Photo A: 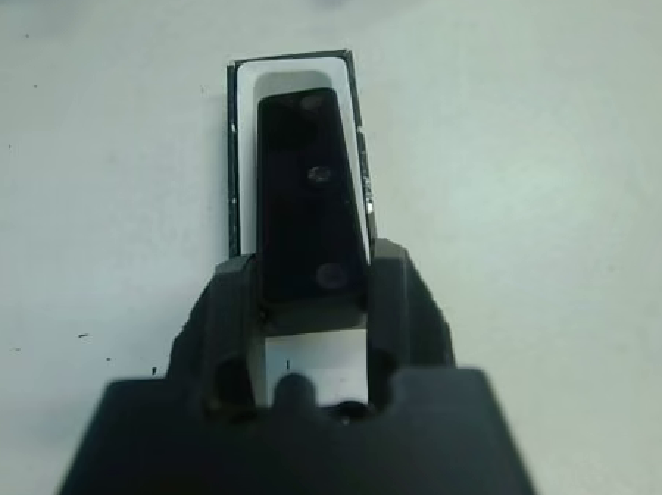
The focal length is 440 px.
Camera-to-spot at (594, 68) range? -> 19.1 cm
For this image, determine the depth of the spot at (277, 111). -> 14.9 cm
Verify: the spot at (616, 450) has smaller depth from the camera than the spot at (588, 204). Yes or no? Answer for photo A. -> yes
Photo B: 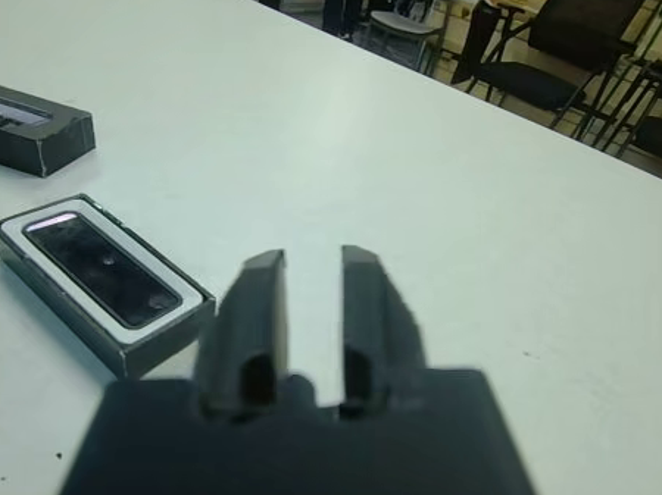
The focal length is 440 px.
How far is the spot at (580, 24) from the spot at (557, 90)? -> 38.3 cm
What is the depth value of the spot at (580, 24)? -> 222.4 cm
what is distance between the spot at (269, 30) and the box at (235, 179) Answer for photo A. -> 9.3 cm
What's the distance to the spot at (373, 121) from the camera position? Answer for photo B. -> 46.5 cm
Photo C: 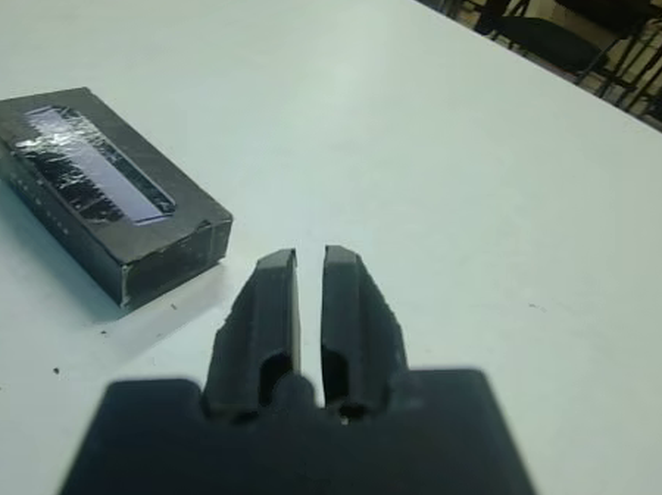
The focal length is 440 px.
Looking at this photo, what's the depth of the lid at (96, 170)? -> 18.8 cm
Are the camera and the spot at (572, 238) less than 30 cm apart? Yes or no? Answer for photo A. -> yes
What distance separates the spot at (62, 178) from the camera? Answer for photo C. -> 17.8 cm
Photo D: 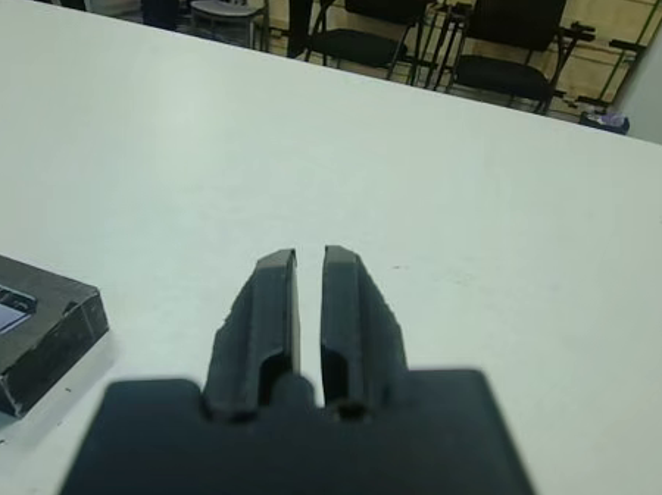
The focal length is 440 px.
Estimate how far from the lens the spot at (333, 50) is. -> 221.6 cm
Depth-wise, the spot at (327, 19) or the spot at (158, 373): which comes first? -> the spot at (158, 373)
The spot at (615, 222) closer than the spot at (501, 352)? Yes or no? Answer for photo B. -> no
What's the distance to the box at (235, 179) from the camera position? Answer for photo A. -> 15.3 cm
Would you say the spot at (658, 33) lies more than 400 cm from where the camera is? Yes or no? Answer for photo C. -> no
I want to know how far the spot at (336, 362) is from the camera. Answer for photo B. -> 20.9 cm
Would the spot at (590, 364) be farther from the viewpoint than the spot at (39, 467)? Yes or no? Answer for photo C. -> yes
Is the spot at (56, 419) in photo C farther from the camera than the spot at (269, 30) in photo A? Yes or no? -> no
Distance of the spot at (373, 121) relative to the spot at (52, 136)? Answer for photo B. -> 30.0 cm
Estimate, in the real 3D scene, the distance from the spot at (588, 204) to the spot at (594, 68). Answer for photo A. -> 6.5 cm
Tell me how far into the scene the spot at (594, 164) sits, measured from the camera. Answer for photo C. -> 39.7 cm
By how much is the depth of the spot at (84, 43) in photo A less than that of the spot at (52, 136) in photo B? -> 5.8 cm
